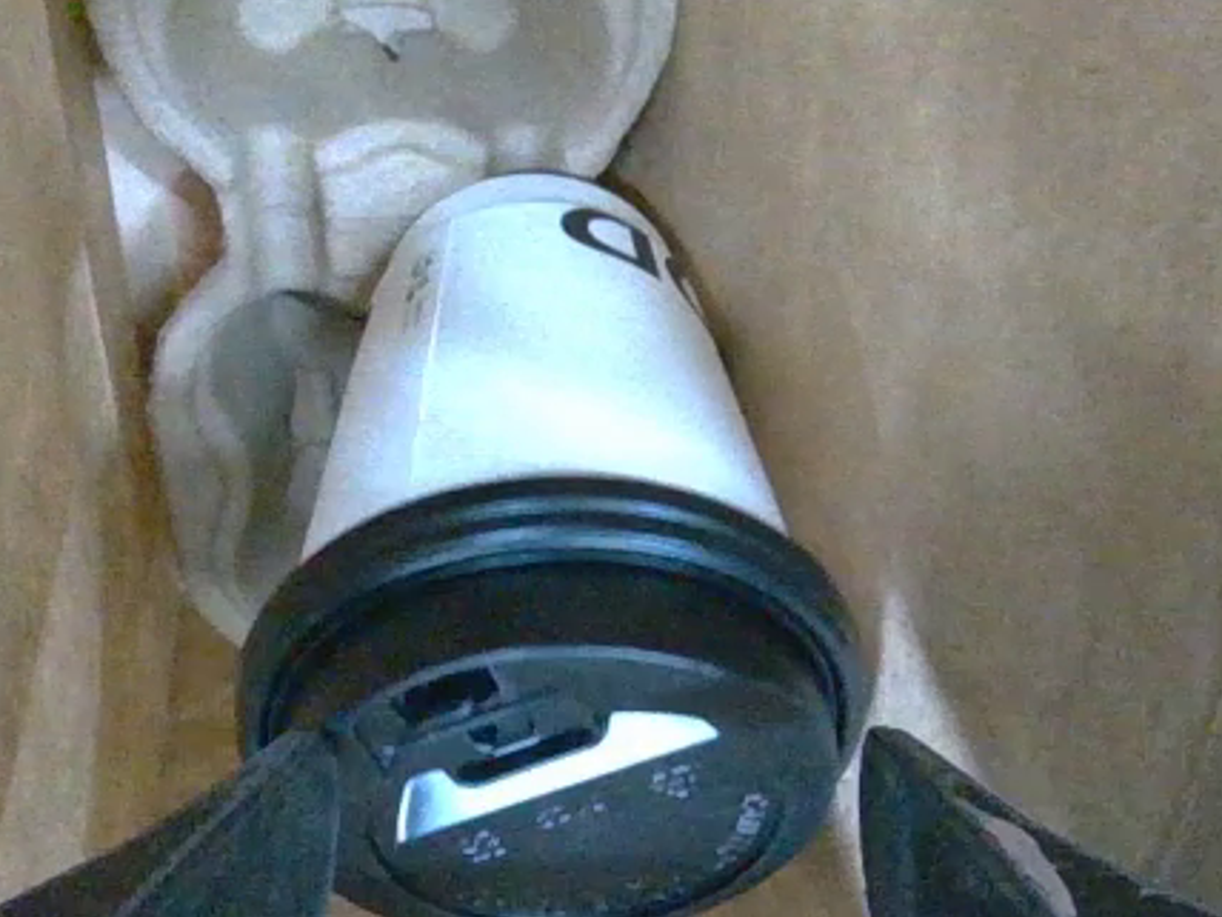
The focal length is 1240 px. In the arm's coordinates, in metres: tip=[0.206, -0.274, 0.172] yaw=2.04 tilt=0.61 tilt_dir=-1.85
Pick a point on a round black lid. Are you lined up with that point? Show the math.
Round black lid: at (558, 647)
Spot straight below the gripper: (593, 752)
Gap right in the picture ≈ -0.003 m
Gap up in the picture ≈ 0.017 m
Picture right, in the arm's axes = (cos(yaw), sin(yaw)) = (cos(2.04), sin(2.04)) = (-0.452, 0.892)
Picture up, in the arm's axes = (-sin(yaw), cos(yaw)) = (-0.892, -0.452)
Move = gap right × picture right + gap up × picture up = -0.003 × (-0.452, 0.892) + 0.017 × (-0.892, -0.452) = (-0.014, -0.010) m
Target = tip + move = (0.206, -0.274) + (-0.014, -0.010) = (0.192, -0.284) m
Length of the move = √((-0.014)² + (-0.010)²) = 0.017 m
Lined up (within 0.02 m)? 0.017 < 0.02, so yes
